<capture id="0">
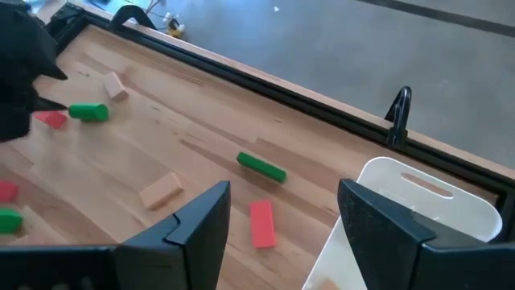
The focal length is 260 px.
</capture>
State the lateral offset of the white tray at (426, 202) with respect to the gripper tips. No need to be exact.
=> Right: 8 inches.
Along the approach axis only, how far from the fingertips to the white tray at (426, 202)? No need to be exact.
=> 7 inches.
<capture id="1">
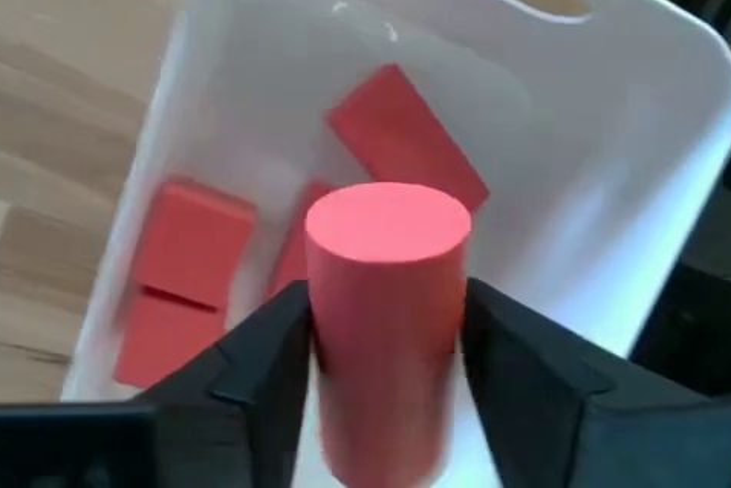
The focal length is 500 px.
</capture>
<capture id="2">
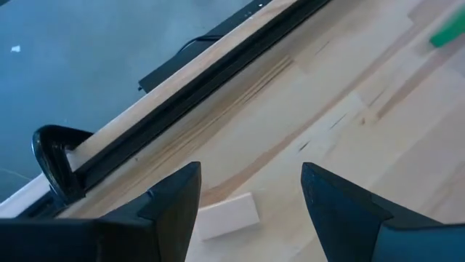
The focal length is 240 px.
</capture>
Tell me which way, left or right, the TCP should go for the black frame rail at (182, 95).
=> Left.
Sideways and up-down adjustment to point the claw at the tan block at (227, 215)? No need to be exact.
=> Left: 1 inch, down: 4 inches.
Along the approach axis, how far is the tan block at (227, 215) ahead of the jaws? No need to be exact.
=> 4 inches.
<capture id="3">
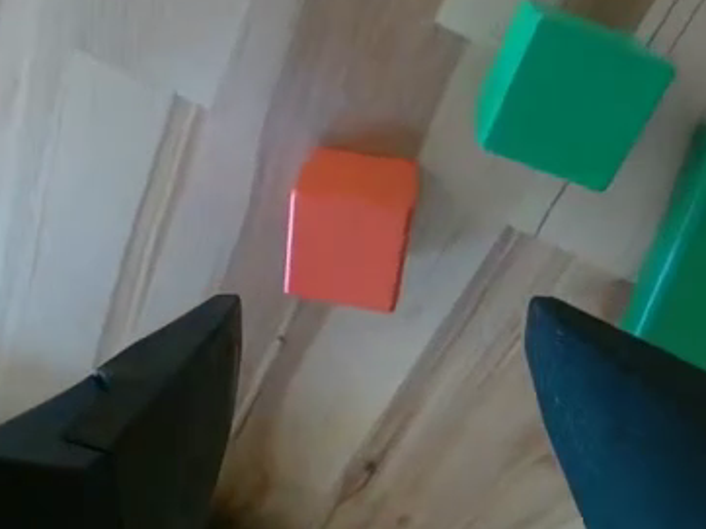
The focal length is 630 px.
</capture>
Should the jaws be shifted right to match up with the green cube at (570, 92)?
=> Yes.
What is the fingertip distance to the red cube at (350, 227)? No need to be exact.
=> 2 inches.
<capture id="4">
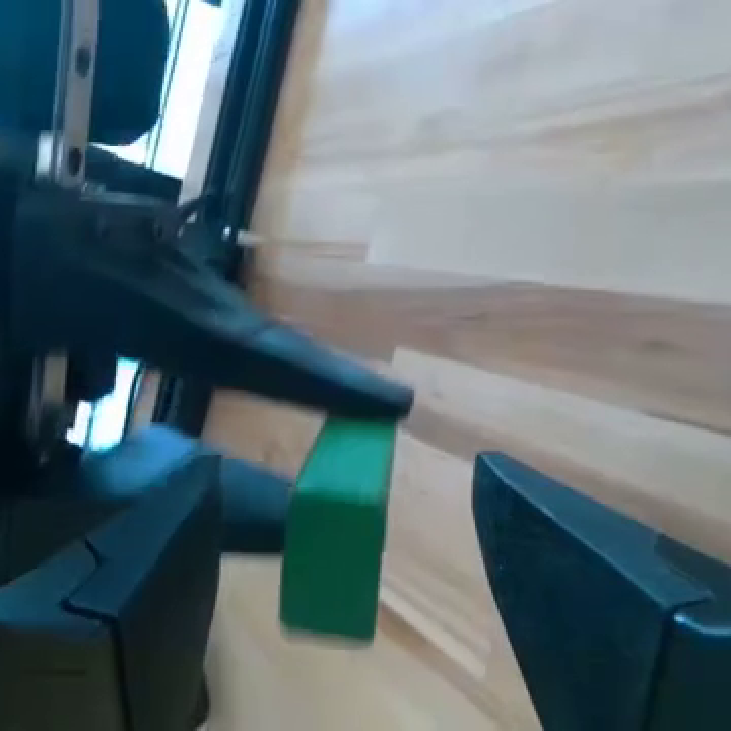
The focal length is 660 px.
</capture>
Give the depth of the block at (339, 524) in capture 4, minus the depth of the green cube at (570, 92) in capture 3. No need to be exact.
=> -1 inch.
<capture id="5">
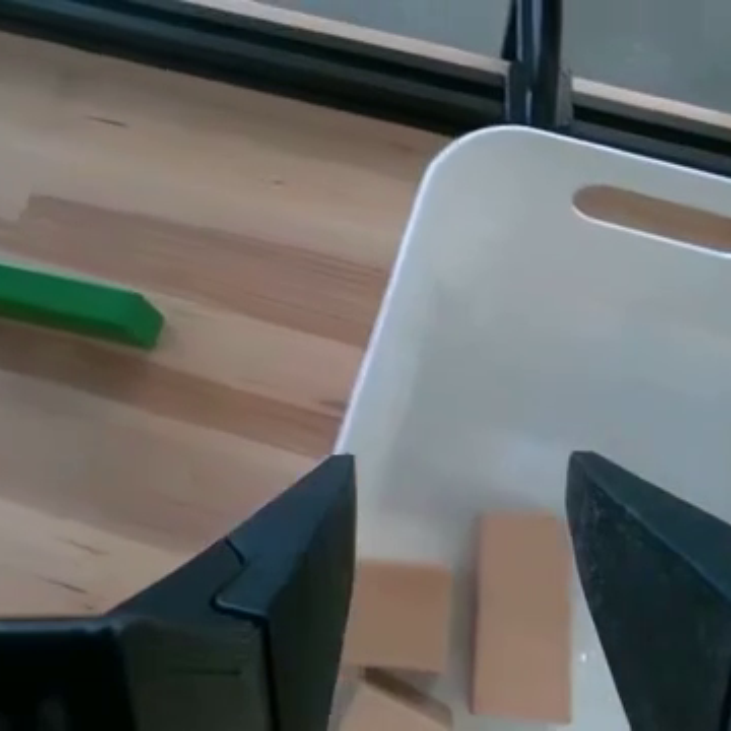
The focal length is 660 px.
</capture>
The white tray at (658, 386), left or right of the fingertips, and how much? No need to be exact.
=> Right: 3 inches.
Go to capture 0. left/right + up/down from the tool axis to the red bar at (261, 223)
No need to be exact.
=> Left: 0 inches, down: 7 inches.
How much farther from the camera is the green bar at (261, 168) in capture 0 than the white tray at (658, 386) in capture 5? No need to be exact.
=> 6 inches.
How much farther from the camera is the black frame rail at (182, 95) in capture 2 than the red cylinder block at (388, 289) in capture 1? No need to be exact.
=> 7 inches.
